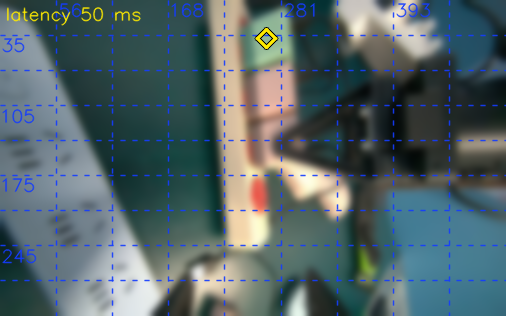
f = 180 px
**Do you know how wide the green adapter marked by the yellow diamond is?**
approximately 45 mm

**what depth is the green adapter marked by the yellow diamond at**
approximately 151 mm

